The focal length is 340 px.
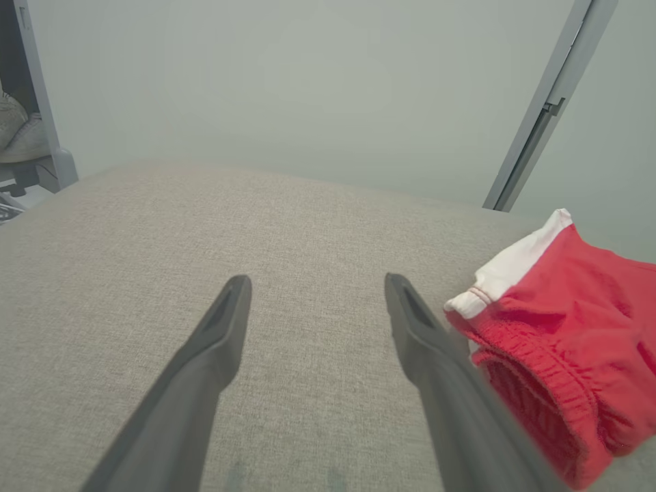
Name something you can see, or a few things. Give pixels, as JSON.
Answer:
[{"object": "garment", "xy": [596, 328]}]

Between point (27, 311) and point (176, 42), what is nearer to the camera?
point (27, 311)

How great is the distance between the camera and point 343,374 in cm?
19.9

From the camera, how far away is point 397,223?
0.373 metres

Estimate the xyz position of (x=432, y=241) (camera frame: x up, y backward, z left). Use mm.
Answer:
(4, -345, -105)

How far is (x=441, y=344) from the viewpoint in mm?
76

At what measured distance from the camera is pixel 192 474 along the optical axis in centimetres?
5.9

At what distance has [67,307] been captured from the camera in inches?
8.41

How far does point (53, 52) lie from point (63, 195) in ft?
1.591

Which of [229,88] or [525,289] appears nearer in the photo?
[525,289]

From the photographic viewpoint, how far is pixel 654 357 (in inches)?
8.00

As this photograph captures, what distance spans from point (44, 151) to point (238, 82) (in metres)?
1.079

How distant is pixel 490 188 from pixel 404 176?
0.201 metres

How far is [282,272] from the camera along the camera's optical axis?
0.268 metres

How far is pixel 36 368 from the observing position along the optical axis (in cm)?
17.8

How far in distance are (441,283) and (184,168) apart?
34.6cm

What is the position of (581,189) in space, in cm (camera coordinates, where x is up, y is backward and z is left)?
(12.7, -76.2, -57.0)

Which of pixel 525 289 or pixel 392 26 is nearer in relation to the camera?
pixel 525 289
